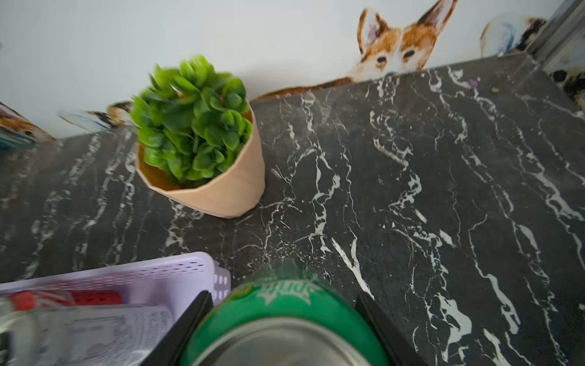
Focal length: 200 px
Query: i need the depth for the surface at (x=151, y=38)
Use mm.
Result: Maybe 336 mm.
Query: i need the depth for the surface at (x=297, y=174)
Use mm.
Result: Maybe 325 mm.
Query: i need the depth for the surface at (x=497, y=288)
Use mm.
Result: Maybe 224 mm.
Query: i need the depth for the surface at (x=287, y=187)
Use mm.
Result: Maybe 318 mm.
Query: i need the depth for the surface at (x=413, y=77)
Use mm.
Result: Maybe 365 mm.
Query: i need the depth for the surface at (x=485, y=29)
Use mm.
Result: Maybe 342 mm.
